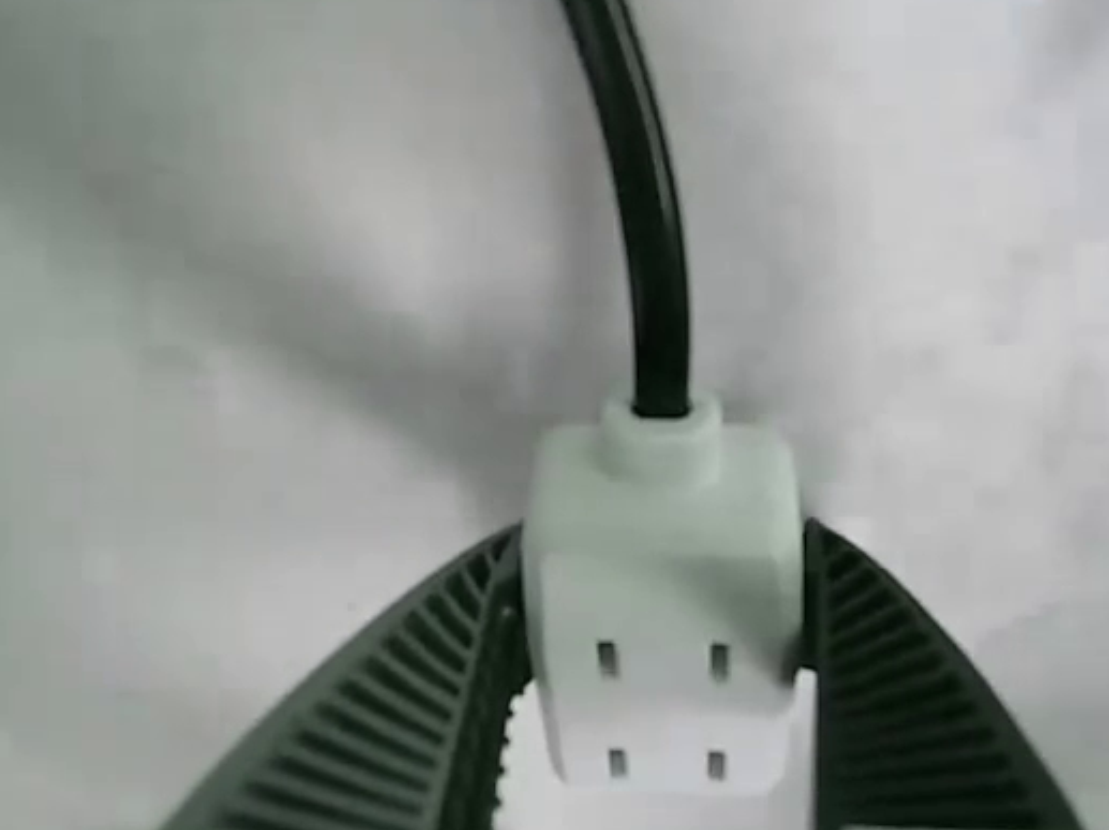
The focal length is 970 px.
<question>Can you estimate how wide the white plug at pixel (661, 539) actually is?</question>
<answer>3.0cm</answer>
<question>Estimate the distance between the camera and the white plug at pixel (661, 539).</question>
<answer>10.3cm</answer>
